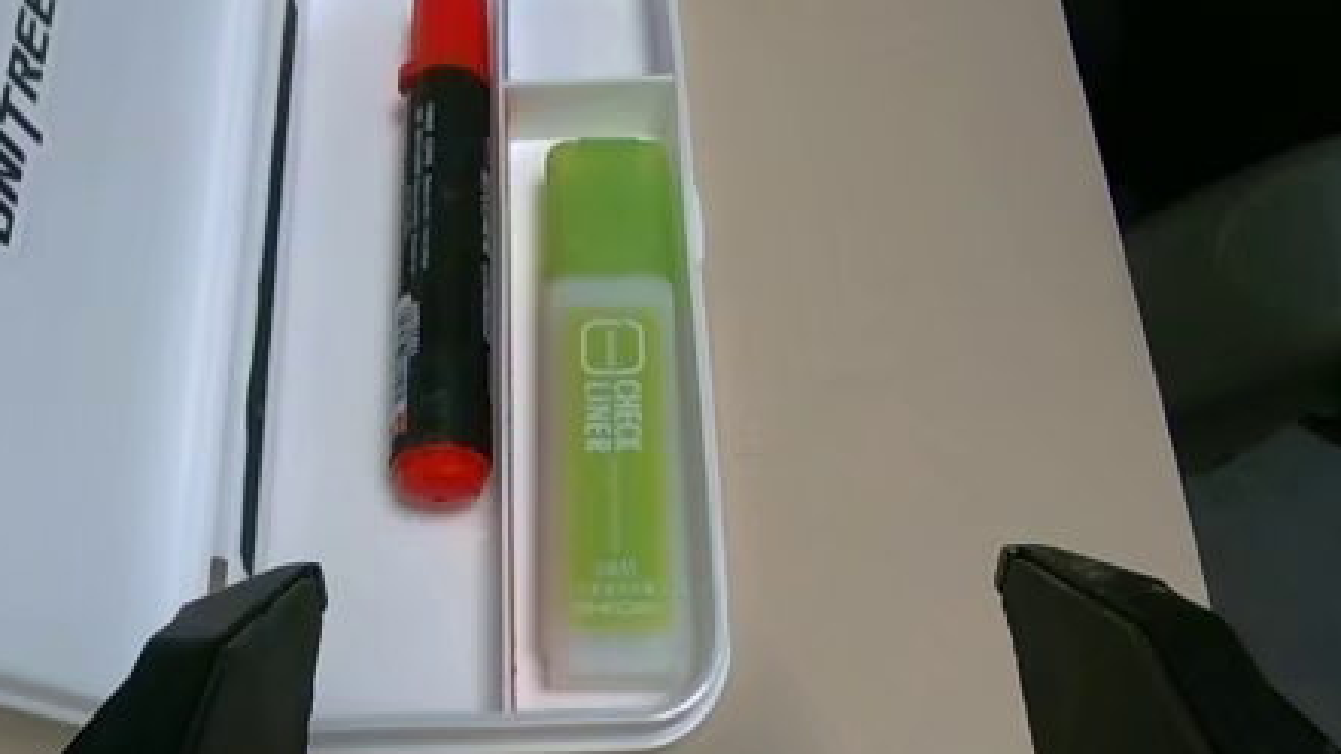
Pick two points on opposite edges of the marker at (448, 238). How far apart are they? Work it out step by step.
Real span ~ 1.6 cm
Endpoints: (405, 238), (488, 238)
Span in pixels = 488 - 405 = 83 px
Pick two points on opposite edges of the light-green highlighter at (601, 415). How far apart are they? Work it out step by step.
Real span ~ 2.4 cm
Endpoints: (545, 415), (676, 415)
Span in pixels = 676 - 545 = 131 px
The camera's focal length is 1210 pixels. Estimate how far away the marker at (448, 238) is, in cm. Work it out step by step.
Depth = focal length * real span / span in pixels = 1210 * 1.6 / 83 = 23.3 cm
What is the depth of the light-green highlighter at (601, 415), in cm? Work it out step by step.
Depth = focal length * real span / span in pixels = 1210 * 2.4 / 131 = 22.2 cm
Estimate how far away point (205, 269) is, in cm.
22.7
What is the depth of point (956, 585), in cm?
21.9
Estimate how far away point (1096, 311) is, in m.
0.24
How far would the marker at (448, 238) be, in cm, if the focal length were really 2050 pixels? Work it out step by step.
Depth = focal length * real span / span in pixels = 2050 * 1.6 / 83 = 39.5 cm
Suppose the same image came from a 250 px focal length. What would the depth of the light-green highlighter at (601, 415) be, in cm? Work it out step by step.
Depth = focal length * real span / span in pixels = 250 * 2.4 / 131 = 4.6 cm
